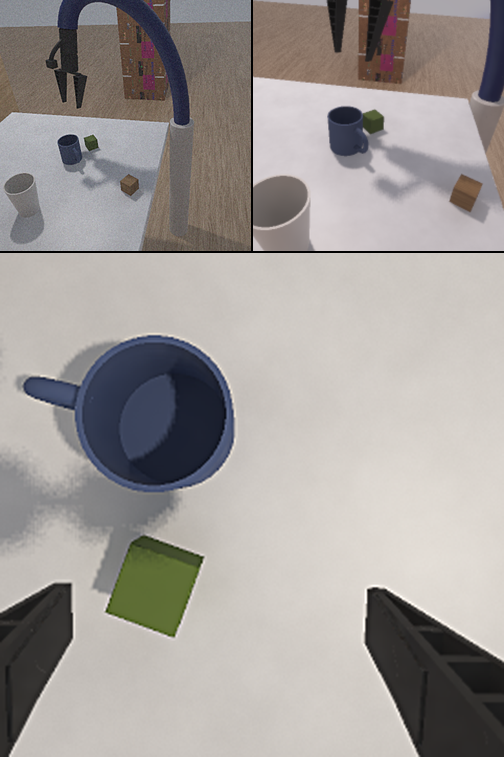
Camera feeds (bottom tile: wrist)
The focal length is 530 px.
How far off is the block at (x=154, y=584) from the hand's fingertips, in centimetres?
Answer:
13.8 cm
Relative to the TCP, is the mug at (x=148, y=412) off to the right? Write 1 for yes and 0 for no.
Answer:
0
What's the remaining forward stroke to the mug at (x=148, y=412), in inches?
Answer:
7.0 in
